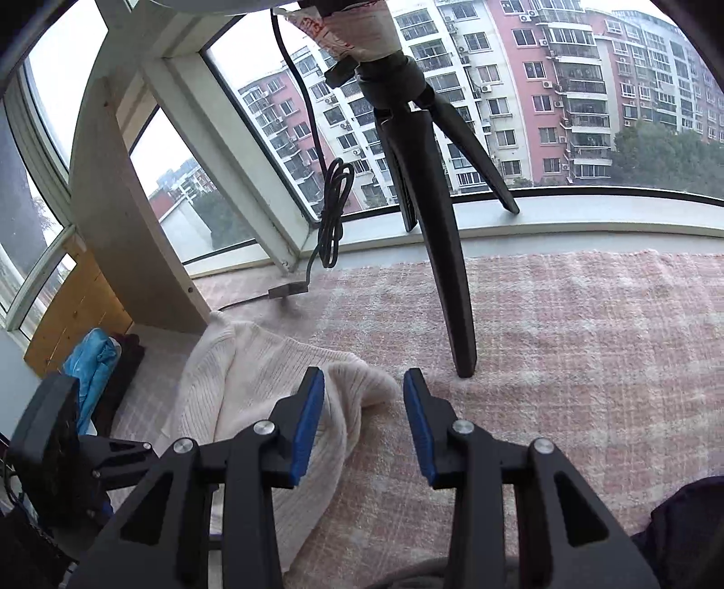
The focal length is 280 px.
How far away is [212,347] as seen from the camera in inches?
10.14

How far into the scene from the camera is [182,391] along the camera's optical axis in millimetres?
224

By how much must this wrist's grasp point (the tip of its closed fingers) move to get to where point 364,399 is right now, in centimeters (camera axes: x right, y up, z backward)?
(-0.2, -2.6, -4.1)

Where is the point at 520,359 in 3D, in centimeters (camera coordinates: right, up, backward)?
(10.2, -3.8, -16.1)

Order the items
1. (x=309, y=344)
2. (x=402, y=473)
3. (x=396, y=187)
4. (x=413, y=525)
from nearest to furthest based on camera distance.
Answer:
1. (x=413, y=525)
2. (x=402, y=473)
3. (x=396, y=187)
4. (x=309, y=344)

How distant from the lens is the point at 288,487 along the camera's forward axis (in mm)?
64

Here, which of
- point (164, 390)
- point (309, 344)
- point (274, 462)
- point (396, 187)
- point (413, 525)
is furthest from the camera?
point (164, 390)

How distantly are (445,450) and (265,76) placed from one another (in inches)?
12.99

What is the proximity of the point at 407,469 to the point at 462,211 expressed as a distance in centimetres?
23.3

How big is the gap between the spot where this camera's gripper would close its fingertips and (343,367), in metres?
0.04

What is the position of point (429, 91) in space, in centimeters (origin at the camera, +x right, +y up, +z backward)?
(3.2, 10.4, -10.7)

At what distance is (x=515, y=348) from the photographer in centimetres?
16.8

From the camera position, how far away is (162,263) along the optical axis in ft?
0.89

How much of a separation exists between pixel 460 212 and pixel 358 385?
0.20 metres

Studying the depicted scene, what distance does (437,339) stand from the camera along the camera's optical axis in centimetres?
19.9

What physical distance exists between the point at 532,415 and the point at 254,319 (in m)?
0.30

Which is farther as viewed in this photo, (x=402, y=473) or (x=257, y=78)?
(x=257, y=78)

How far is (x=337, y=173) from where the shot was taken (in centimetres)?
15.9

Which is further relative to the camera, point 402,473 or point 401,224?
point 401,224

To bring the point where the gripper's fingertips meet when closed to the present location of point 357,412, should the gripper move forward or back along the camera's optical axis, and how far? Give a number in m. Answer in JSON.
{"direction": "forward", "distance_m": 0.036}

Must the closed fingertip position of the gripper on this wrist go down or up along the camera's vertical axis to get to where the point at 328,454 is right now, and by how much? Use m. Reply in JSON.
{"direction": "down", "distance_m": 0.052}

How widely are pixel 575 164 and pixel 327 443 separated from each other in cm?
31.5

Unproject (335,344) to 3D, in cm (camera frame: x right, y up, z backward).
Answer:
(-2.6, -3.7, -23.8)

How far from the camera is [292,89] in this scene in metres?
0.21

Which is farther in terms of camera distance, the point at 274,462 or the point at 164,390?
the point at 164,390

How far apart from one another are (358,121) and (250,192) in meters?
0.15

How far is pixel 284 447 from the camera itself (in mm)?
72
